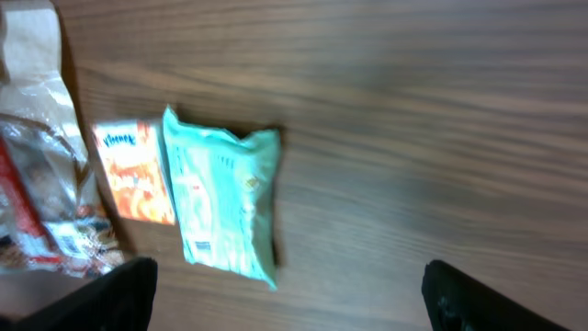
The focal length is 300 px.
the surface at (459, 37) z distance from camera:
142 mm
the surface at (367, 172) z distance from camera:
182 mm
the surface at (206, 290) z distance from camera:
270 mm
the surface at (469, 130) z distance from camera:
157 mm
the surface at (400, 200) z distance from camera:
183 mm
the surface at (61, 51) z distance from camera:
203 mm
